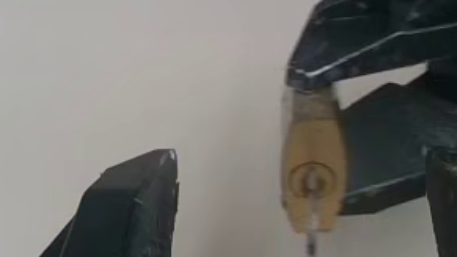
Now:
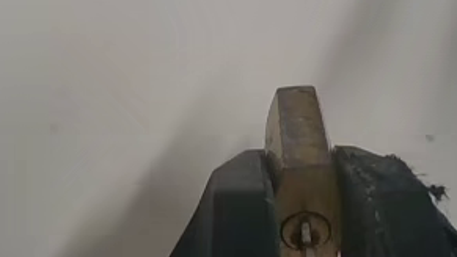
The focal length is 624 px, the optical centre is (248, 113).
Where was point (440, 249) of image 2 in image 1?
on the gripper
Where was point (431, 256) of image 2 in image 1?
on the gripper
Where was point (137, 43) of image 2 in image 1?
out of view
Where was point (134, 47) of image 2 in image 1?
out of view
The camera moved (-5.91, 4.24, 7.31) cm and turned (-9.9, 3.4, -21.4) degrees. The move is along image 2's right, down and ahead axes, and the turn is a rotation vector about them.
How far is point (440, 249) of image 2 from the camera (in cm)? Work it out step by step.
Same point in image 1: it moves with the camera, so can't triangulate
Estimated depth ≈ 7.1 cm
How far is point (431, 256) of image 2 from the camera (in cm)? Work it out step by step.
Same point in image 1: it moves with the camera, so can't triangulate
Estimated depth ≈ 7.0 cm
